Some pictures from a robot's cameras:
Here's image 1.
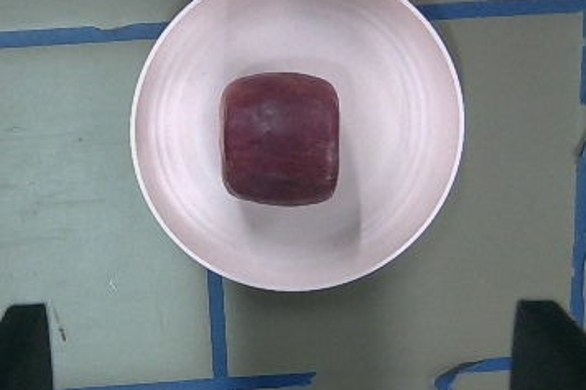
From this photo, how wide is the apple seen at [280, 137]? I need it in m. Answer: 0.060
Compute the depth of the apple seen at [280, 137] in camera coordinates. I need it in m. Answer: 0.398
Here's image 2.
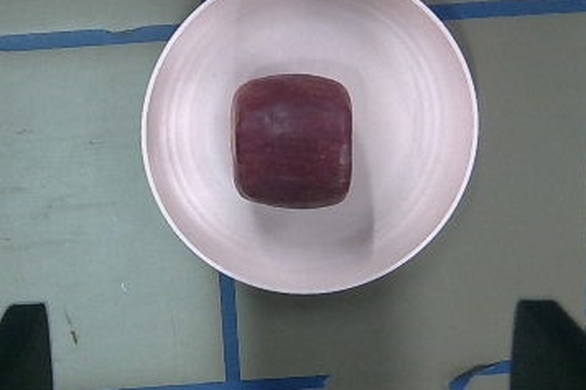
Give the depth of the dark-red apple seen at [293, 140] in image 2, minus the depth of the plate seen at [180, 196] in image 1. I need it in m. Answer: -0.077
